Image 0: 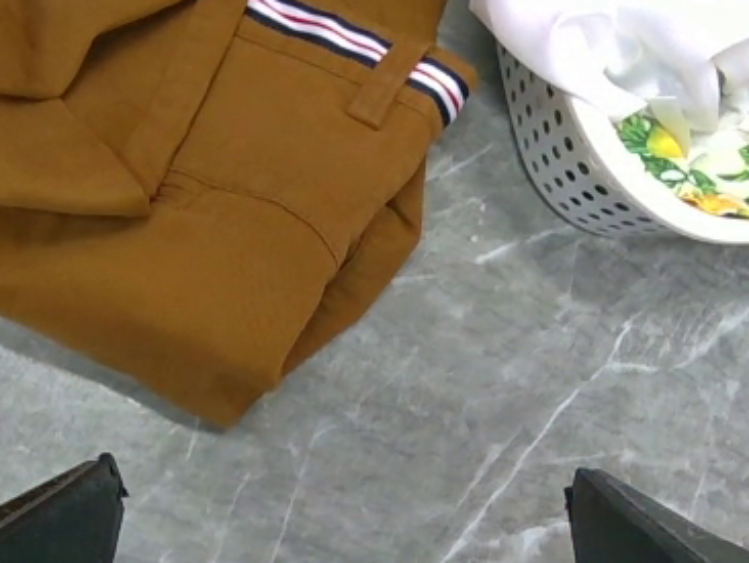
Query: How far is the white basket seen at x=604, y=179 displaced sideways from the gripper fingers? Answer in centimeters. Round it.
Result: right: 9cm
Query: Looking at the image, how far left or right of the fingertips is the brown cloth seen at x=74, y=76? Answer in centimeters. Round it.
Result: left: 10cm
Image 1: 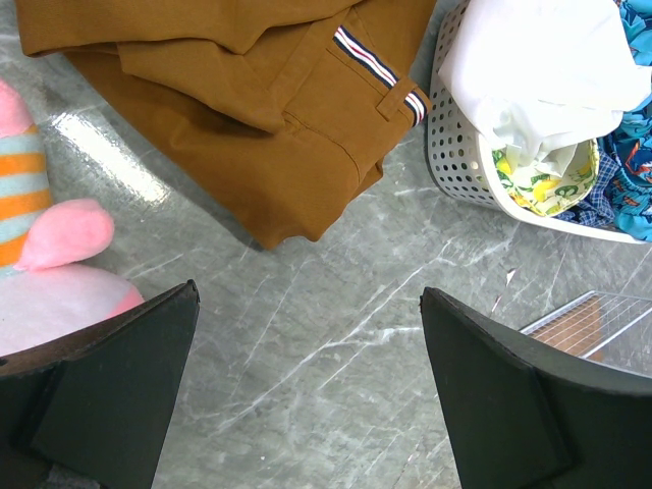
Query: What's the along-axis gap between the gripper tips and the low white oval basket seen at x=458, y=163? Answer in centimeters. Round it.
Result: 19cm
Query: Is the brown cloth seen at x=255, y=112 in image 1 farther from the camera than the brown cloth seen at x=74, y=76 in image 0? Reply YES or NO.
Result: NO
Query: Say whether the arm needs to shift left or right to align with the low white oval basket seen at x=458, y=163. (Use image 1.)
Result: right
